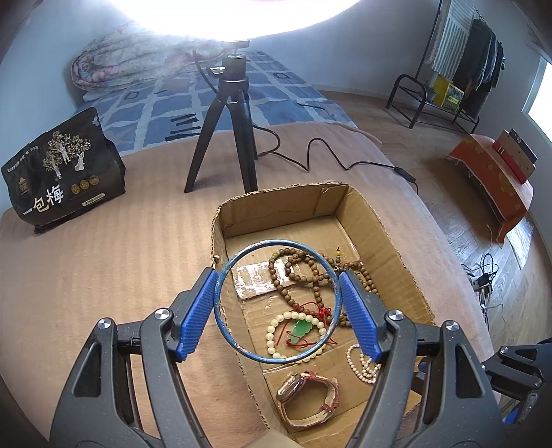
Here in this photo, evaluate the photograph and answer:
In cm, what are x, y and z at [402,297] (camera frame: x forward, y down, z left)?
(19.1, 8.8, -13.7)

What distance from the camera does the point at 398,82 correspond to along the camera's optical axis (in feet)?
4.11

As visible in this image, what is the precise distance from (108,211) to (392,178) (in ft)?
1.69

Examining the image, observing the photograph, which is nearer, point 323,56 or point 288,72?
point 288,72

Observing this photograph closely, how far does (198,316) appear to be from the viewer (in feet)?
0.27

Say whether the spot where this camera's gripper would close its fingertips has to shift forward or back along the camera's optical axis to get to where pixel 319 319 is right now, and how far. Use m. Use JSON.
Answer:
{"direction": "forward", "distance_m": 0.070}

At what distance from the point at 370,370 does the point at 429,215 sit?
308 mm

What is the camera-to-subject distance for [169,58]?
1.988 feet

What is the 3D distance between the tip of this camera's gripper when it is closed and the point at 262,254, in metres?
0.11

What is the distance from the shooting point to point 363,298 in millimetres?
86

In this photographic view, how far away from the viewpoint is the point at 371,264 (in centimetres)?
23.5

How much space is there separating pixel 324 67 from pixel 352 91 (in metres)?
0.38

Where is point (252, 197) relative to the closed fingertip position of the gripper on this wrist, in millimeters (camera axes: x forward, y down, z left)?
(89, -56, 25)

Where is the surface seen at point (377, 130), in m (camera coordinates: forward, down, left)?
(1.184, -0.560, -0.649)

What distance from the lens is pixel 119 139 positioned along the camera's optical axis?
0.38 m

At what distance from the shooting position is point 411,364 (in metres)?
0.04

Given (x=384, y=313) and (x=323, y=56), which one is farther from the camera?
(x=323, y=56)

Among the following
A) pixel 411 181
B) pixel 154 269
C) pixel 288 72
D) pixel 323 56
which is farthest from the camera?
pixel 323 56

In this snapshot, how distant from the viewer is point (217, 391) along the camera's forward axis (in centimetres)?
15.1

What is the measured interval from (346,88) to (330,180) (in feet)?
5.42

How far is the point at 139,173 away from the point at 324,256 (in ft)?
1.06

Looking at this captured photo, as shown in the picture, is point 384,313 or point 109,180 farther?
point 109,180

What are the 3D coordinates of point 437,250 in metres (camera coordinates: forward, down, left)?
(0.286, 0.057, -0.275)

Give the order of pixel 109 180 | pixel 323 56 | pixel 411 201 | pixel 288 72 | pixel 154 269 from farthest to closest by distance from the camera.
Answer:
pixel 323 56 > pixel 288 72 > pixel 411 201 > pixel 109 180 > pixel 154 269

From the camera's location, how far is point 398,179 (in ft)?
1.25

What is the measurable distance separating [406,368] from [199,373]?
19.8 cm

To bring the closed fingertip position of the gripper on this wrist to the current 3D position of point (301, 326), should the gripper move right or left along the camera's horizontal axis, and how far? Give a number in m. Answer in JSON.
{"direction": "right", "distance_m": 0.025}
